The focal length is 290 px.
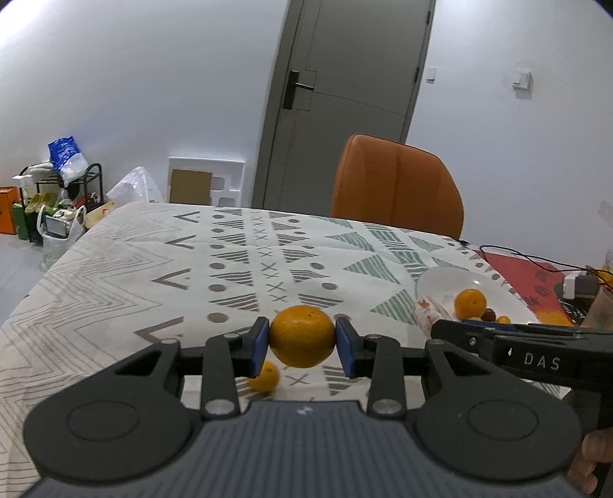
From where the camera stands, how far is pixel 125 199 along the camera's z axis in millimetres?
1329

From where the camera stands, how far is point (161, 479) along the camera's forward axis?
0.035 m

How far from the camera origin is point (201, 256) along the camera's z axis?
0.342 metres

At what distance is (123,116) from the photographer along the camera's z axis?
1293mm

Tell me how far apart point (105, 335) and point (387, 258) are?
38.7 centimetres

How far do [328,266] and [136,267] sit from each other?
9.52 inches

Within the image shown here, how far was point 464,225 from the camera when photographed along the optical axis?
3.882 ft

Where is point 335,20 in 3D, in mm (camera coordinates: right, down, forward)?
(182, -1363, 1225)

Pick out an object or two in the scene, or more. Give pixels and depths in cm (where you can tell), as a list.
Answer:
- small orange (264,377)
- round orange (302,336): 13.3 cm
- tabletop (153,268): 30.0 cm

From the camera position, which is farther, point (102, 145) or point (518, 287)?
point (102, 145)

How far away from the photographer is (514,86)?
780 mm

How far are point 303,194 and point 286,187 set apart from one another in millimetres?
112

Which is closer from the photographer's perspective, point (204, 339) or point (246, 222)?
point (204, 339)

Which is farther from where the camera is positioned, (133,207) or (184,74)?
(184,74)

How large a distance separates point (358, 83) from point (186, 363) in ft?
5.787

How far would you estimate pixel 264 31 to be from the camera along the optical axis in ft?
3.972

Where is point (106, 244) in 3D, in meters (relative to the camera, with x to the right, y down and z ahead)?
(-0.265, -0.016, 0.317)

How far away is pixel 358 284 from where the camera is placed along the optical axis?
0.350 m
